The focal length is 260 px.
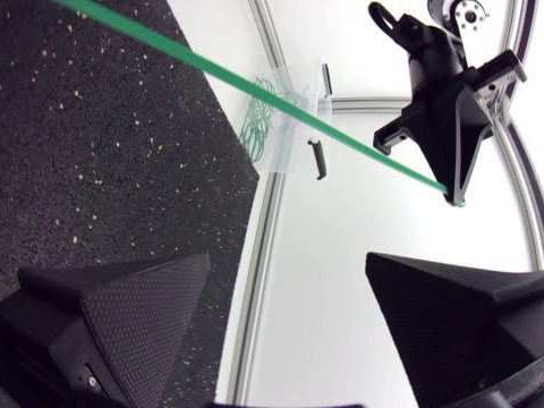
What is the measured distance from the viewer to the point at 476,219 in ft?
1.733

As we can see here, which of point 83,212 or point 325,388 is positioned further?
point 325,388

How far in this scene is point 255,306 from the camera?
0.561 meters

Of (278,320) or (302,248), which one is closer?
(278,320)

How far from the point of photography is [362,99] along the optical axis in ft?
2.570

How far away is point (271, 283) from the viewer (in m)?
0.622

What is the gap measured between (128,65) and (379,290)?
12.50 inches

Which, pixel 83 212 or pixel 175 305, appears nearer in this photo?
pixel 175 305

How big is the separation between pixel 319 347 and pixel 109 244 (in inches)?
19.02

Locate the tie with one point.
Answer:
(223,73)

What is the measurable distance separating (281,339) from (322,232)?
0.288 metres

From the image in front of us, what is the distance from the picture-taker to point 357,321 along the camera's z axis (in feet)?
1.700

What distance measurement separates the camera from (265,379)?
50.4 centimetres

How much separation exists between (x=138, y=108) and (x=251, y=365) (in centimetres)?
56.0

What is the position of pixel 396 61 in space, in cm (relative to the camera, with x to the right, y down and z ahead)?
(37.4, -43.4, 63.3)

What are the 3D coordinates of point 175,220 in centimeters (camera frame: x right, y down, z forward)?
(-13.5, 2.4, 34.1)

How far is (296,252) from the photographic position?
2.120 ft

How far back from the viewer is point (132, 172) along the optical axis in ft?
0.863
